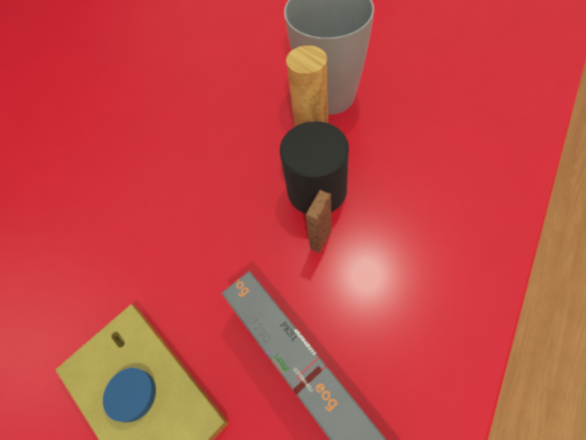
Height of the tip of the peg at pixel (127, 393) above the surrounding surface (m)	0.007
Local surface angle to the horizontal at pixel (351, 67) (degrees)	84
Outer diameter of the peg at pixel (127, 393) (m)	0.026
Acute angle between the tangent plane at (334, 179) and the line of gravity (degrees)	0
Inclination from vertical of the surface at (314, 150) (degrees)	90
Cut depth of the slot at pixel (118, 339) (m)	0.008
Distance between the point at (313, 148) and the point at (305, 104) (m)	0.032
